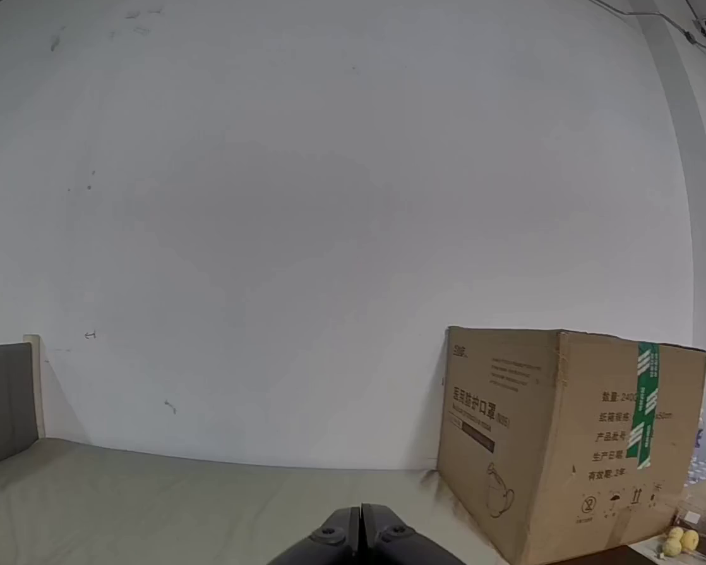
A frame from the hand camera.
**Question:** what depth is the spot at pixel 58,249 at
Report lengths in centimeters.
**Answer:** approx. 105.1 cm

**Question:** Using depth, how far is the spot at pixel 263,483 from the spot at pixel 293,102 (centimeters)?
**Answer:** approx. 124.7 cm

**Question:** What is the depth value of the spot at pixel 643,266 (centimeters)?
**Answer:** approx. 128.3 cm

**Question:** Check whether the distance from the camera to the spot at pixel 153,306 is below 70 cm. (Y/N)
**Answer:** N

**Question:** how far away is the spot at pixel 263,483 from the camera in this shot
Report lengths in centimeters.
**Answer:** approx. 87.6 cm

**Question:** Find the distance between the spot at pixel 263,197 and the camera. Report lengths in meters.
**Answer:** approx. 1.144 m

